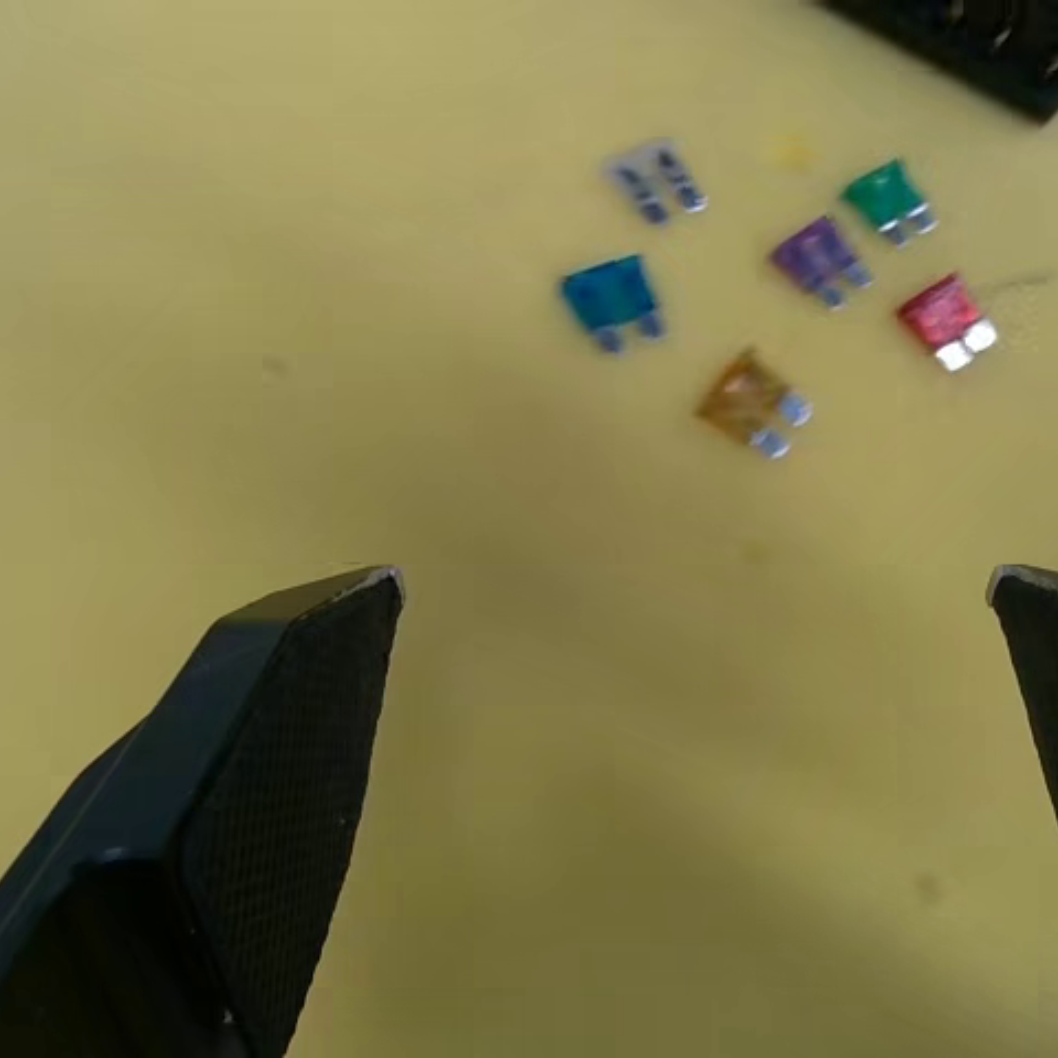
Which way does the red fuse seen at (946, 318) slide in the picture if it's pulled toward the tan fuse seen at (750, 402), left or right? Answer in JSON.

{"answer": "left"}

Is it false that the red fuse seen at (946, 318) sits right of the photo's centre? Answer in JSON.

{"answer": "no"}

If you slide a sheet of paper up over the printed photo from its bottom edge, which of the green fuse seen at (887, 199) or the tan fuse seen at (750, 402) gets hidden first? Answer in JSON.

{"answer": "the tan fuse"}

Imagine a barrier running down the left edge of the frame. Which would be nearer to it sideways, the blue fuse seen at (607, 296) or the green fuse seen at (887, 199)? Answer in JSON.

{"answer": "the blue fuse"}

Were this image turned on its side counterclockwise, would the blue fuse seen at (607, 296) be shown above or below the green fuse seen at (887, 199)? Answer in JSON.

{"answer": "below"}

